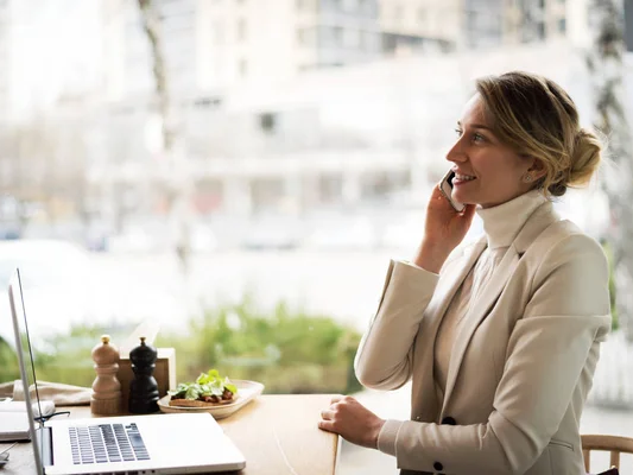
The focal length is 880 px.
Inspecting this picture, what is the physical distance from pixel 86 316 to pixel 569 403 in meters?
2.97

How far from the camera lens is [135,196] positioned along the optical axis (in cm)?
442

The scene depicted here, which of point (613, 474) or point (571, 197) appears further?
point (571, 197)

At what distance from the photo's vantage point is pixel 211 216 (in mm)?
4418

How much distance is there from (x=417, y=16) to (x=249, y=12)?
0.84m

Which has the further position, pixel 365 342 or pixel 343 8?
pixel 343 8

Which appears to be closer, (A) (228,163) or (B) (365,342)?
(B) (365,342)

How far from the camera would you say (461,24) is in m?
4.44

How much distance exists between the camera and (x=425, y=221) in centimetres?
200

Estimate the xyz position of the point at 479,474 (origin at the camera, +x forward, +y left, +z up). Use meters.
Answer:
(1.70, -0.31, -0.46)

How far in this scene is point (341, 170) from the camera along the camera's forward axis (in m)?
4.36

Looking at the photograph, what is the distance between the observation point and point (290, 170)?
4376 millimetres

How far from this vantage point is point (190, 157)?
440 cm

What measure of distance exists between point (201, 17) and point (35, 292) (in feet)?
5.17

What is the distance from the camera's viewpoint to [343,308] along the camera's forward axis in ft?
14.3

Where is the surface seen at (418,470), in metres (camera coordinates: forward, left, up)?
(1.79, -0.21, -0.48)

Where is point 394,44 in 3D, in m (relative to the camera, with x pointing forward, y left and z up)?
(4.38, -0.39, 0.96)

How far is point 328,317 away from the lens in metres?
4.34

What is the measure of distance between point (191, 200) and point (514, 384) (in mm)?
2969

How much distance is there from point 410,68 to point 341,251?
3.20 ft

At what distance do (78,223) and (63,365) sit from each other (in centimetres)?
73
